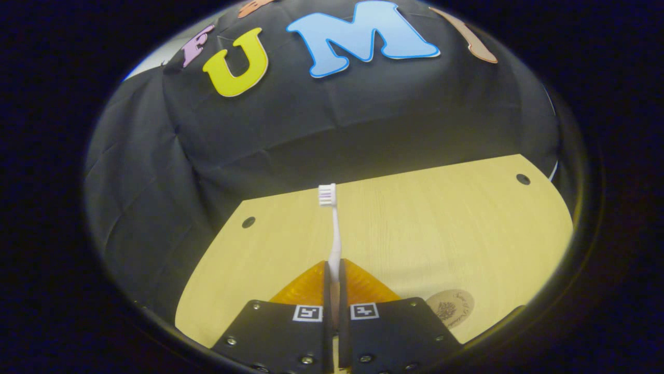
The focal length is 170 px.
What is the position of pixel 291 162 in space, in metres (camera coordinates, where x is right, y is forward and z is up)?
(-0.144, 0.558, 0.113)

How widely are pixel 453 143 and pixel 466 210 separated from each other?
257mm

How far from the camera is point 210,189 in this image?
617 millimetres

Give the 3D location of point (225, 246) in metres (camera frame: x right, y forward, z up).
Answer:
(-0.344, 0.426, -0.203)

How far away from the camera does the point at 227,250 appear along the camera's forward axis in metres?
0.408

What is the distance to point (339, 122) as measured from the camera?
437 mm

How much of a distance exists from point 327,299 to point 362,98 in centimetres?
46.8

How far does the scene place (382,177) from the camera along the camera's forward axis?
1.671 feet

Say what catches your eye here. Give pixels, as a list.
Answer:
- coaster (450,307)
- toothbrush (334,234)

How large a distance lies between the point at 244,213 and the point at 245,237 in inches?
6.69

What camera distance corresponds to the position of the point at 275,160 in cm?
56.4

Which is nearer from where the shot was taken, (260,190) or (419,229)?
(419,229)

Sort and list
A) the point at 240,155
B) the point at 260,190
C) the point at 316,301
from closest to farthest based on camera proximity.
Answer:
the point at 316,301 → the point at 240,155 → the point at 260,190

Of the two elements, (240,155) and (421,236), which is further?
(240,155)

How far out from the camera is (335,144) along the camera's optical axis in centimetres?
48.5

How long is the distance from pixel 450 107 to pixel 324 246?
53.2 cm

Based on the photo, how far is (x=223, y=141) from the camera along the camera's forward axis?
537 millimetres

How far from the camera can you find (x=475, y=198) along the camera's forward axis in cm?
29.4
